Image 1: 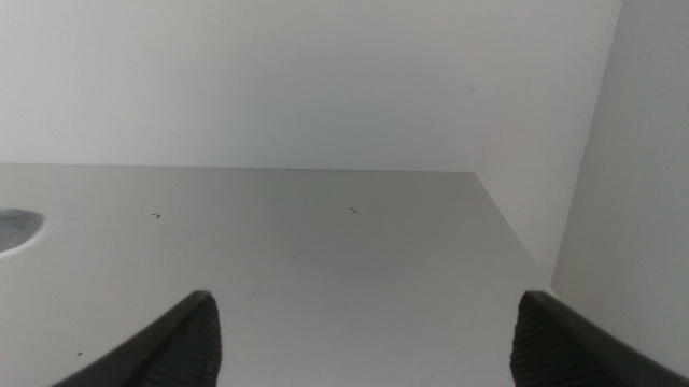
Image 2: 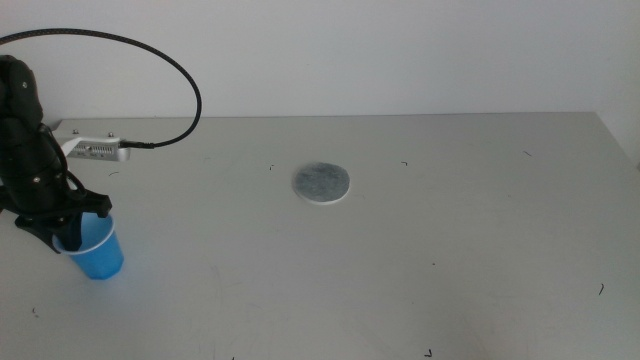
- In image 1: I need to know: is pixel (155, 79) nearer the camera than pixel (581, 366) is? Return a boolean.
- False
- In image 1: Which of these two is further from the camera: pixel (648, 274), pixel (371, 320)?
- Pixel (648, 274).
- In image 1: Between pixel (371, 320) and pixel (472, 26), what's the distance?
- 400 mm.
